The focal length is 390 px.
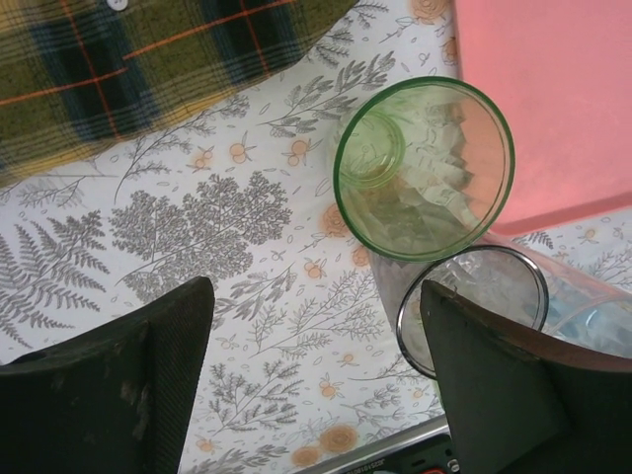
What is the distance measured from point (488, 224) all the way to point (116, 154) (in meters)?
0.26

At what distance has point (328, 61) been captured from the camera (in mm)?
282

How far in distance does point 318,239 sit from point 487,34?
201 mm

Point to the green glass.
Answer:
(425, 168)

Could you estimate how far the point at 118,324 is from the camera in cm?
9.7

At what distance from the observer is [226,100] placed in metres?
0.28

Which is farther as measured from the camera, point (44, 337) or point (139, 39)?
point (44, 337)

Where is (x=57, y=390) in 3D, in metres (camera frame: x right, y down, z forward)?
(-0.041, 0.024, 0.061)

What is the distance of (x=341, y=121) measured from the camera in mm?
295

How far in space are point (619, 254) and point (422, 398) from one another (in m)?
0.23

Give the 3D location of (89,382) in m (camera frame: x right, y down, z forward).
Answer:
(-0.040, 0.026, 0.069)

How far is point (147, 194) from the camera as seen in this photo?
302 millimetres

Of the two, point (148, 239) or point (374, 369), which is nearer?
point (148, 239)

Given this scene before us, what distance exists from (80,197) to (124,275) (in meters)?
0.07

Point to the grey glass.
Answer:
(499, 281)

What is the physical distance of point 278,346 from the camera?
361 millimetres

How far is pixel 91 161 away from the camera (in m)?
0.29

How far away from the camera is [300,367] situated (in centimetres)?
37.1

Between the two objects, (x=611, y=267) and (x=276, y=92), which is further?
(x=611, y=267)
